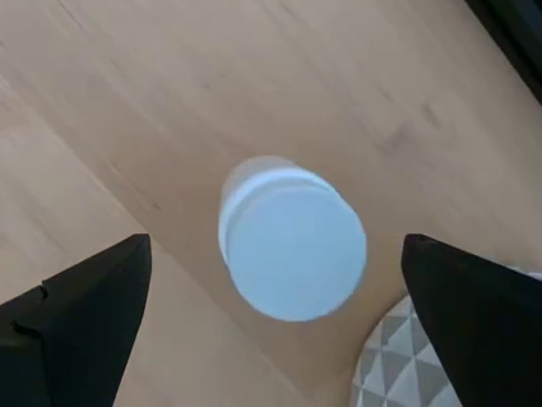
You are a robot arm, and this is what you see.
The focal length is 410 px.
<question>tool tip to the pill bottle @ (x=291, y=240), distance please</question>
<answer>I'd put it at 1.2 centimetres.</answer>
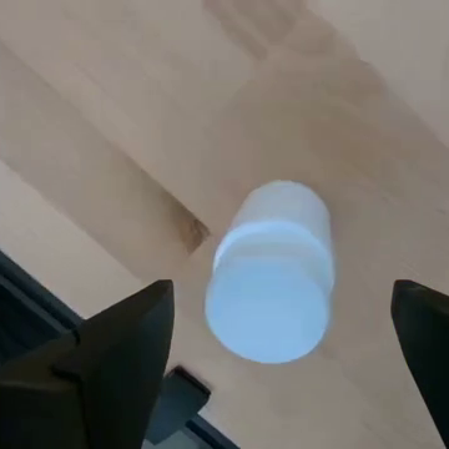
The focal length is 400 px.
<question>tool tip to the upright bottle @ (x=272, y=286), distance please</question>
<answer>I'd put it at 0.6 centimetres.</answer>
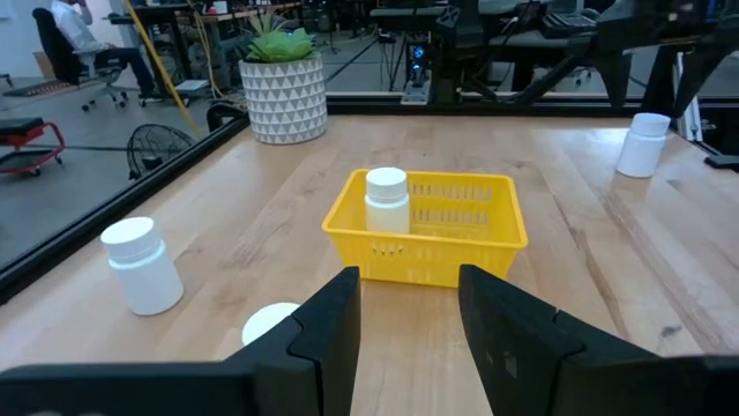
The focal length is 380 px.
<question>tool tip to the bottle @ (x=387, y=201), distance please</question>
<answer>I'd put it at 19.7 centimetres.</answer>
